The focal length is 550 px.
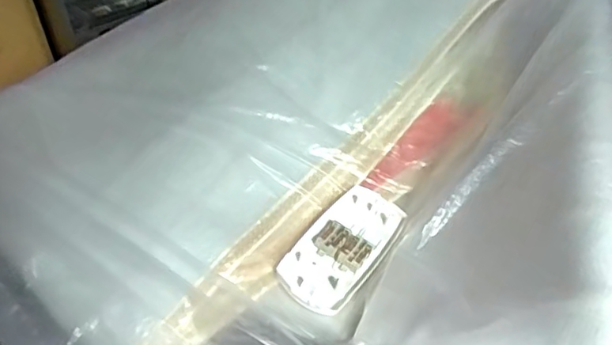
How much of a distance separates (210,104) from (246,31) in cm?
9.5

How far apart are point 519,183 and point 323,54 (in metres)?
0.211

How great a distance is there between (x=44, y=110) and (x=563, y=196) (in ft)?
1.248

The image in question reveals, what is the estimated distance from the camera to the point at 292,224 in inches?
15.75

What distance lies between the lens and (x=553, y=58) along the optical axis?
43.9 centimetres

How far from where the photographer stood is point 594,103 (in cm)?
39.0

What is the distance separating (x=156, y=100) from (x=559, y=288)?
1.023ft

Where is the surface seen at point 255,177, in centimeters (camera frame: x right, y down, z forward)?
(-3.8, 0.4, 40.6)

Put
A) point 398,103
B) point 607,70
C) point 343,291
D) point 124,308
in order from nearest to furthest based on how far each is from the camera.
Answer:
point 124,308
point 343,291
point 607,70
point 398,103

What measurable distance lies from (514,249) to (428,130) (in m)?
0.174

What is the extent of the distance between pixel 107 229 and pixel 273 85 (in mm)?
181

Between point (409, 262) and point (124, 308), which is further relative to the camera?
point (409, 262)

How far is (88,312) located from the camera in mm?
328

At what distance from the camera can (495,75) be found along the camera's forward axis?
492 mm

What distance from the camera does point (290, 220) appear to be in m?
0.401

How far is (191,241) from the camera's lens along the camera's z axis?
14.41 inches

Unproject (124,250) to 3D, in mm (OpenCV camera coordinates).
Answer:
(-117, 50, 353)

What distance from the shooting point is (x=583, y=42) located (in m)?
0.441

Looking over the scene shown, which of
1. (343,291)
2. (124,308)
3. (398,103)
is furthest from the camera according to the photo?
(398,103)

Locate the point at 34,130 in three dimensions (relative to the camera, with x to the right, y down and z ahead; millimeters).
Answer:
(-202, -32, 408)

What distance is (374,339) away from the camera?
0.337 m

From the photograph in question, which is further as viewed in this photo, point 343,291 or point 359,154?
point 359,154

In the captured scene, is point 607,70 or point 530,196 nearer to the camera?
point 530,196
